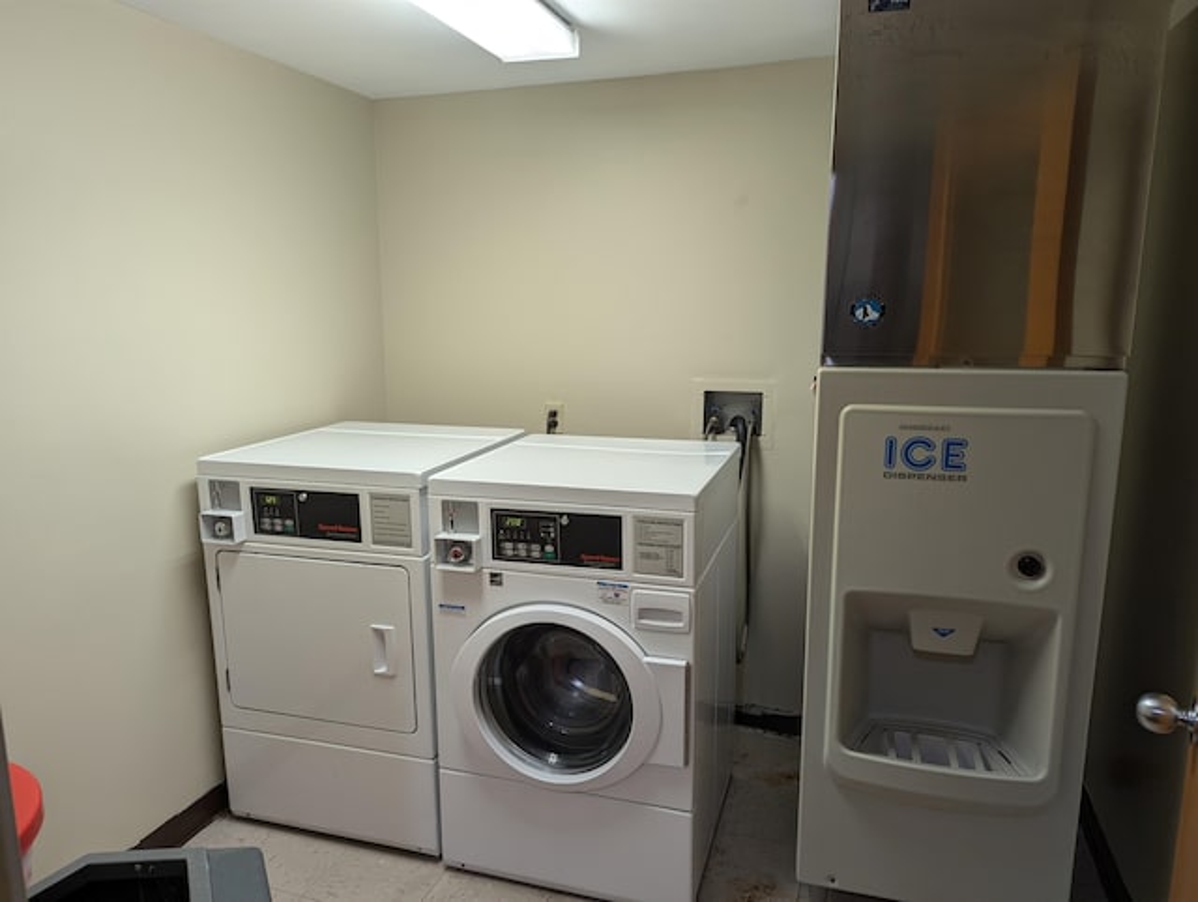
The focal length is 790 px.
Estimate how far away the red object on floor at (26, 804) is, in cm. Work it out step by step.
Endpoints: (14, 762), (26, 856)
True size ≈ 15.0 cm
Size in pixels = √((26 − 14)² + (856 − 762)²) = 95 px
Distance from the camera = focal length × true size ÷ size in pixels = 790 × 15.0 ÷ 95 = 124.7 cm
